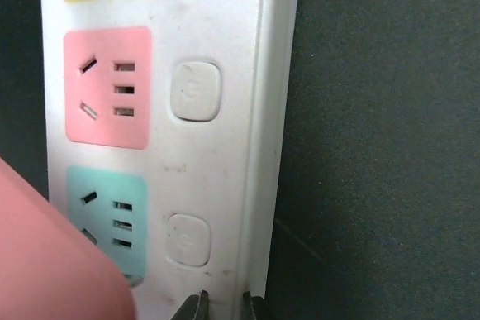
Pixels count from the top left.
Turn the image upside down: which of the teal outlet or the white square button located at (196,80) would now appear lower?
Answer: the white square button
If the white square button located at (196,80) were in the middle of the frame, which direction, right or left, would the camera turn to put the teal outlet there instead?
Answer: left
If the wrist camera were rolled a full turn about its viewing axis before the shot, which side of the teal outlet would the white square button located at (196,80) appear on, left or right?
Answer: right
